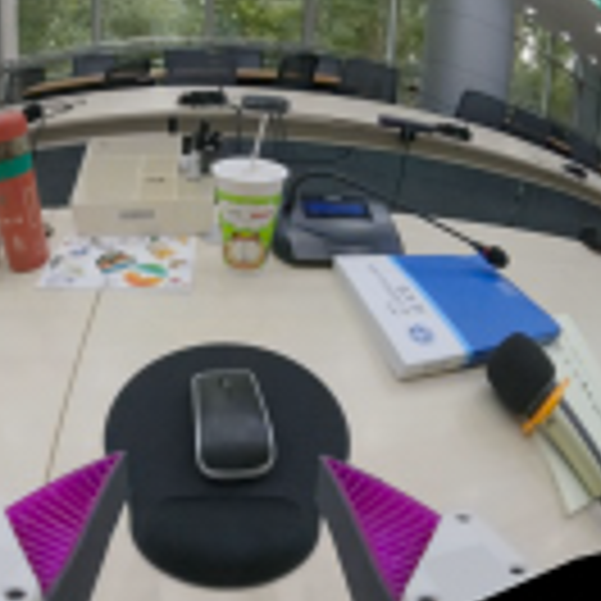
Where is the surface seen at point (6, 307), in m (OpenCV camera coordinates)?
(-0.358, 0.006, 0.395)

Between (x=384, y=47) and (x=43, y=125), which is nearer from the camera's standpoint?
(x=43, y=125)

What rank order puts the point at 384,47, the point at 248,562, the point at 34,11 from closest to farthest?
the point at 248,562
the point at 34,11
the point at 384,47

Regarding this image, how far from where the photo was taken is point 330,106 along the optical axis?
71.45 inches

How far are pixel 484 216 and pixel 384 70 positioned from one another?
4.478ft

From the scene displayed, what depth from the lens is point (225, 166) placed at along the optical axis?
0.461 m

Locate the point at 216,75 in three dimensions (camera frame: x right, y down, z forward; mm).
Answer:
(-477, -1461, 2238)

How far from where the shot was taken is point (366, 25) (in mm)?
4516

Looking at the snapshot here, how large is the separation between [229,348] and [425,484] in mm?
234

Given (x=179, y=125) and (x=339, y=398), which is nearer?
(x=339, y=398)

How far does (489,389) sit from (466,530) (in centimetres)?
36.9

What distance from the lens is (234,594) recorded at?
214mm

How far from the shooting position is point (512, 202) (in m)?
2.601

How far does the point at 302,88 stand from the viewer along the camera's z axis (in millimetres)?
2707

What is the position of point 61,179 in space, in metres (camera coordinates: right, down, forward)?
(-1.119, -0.601, 1.604)

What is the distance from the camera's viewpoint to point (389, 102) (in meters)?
2.860

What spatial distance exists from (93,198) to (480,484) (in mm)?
634

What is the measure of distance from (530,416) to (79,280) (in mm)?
561

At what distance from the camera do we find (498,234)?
81.2 centimetres

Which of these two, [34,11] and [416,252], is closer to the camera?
[416,252]

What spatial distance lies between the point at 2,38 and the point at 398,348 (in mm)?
5748

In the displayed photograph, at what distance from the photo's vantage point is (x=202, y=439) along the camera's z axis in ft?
0.922

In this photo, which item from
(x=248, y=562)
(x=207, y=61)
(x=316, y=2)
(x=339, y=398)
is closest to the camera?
(x=248, y=562)
